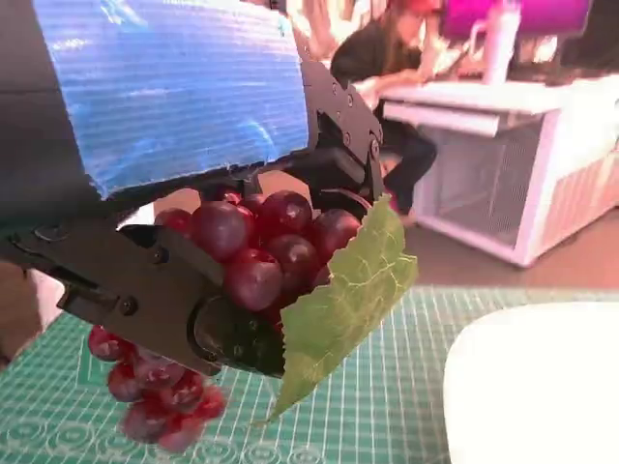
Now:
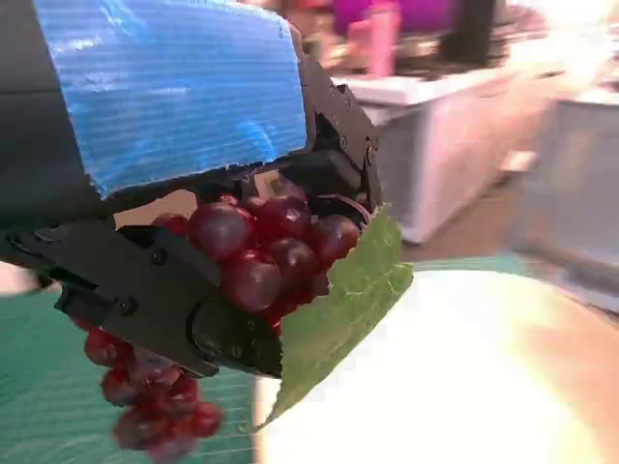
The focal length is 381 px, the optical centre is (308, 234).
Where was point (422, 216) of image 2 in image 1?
[529, 236]
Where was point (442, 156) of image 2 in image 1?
[560, 170]
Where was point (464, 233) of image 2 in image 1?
[580, 259]
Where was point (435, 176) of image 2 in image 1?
[549, 193]
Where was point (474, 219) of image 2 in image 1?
[593, 244]
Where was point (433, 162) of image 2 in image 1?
[549, 177]
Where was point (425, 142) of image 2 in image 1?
[540, 155]
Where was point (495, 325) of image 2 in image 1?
out of view
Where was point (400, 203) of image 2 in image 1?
[505, 220]
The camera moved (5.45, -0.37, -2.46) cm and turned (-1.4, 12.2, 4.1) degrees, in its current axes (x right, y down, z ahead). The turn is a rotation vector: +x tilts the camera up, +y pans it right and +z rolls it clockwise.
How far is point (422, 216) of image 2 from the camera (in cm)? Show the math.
In image 1: (529, 236)
Lens distortion: small
With the camera's turn undone = (529, 236) rotated by (1.4, -12.2, -4.1) degrees = (431, 215)
Parallax in x = 431 - 422 = 9 px, too small to triangulate
Depth: about 212.0 cm
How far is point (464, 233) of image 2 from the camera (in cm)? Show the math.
In image 1: (580, 259)
Lens distortion: small
With the camera's turn undone = (580, 259) rotated by (1.4, -12.2, -4.1) degrees = (473, 233)
Parallax in x = 473 - 464 = 9 px, too small to triangulate
Depth: about 227.9 cm
